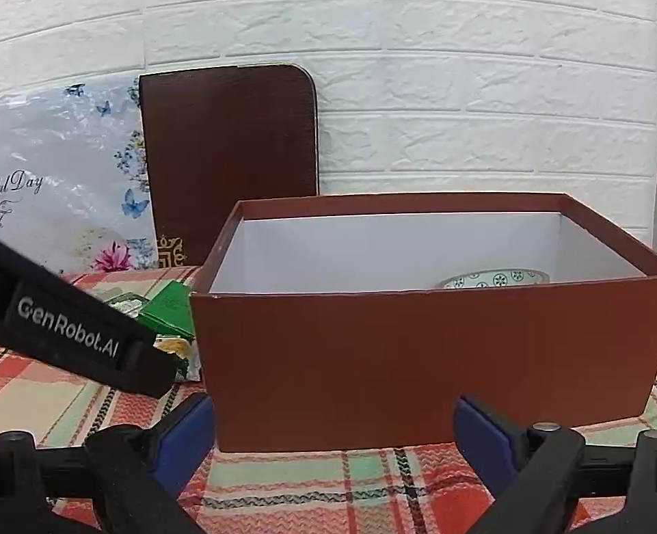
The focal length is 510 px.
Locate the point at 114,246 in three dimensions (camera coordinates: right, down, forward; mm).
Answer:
(-275, -27, 612)

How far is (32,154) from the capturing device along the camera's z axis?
575mm

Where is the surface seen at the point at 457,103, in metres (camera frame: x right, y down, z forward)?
(0.155, -0.200, 0.583)

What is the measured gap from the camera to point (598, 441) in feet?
0.873

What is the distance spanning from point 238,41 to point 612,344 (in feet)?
1.691

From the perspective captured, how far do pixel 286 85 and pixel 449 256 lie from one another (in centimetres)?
28.3

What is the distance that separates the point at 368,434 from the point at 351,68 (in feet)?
1.451

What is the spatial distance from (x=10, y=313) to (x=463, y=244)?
385 mm

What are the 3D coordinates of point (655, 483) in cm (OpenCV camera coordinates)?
(5.3, 3.5, 6.4)

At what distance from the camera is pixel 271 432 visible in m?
0.278

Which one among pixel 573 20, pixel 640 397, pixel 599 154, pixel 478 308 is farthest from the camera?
pixel 599 154

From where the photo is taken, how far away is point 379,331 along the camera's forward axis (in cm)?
25.1

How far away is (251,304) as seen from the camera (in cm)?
24.4

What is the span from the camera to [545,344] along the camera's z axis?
26.0 centimetres

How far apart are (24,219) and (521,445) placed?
27.03 inches

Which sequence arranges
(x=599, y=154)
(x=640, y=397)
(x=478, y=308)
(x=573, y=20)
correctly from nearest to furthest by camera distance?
(x=478, y=308)
(x=640, y=397)
(x=573, y=20)
(x=599, y=154)

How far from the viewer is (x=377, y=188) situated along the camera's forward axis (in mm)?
617

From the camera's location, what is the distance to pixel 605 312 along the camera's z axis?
0.826 feet

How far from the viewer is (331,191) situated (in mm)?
617

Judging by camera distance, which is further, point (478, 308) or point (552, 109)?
point (552, 109)

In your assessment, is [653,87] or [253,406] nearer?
[253,406]

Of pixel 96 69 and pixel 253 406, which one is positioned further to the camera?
pixel 96 69

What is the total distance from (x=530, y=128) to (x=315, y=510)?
0.533m
